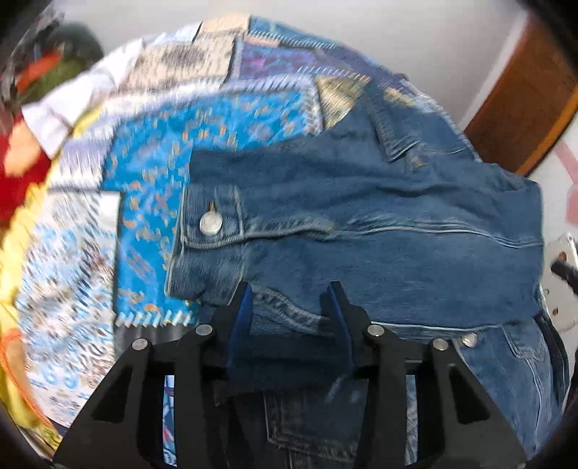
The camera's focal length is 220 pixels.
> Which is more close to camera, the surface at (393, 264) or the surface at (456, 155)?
the surface at (393, 264)
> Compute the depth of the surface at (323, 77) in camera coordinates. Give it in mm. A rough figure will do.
256 mm
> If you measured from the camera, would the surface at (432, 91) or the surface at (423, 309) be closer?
the surface at (423, 309)
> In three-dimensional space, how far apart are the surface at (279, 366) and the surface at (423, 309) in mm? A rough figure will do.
115 mm
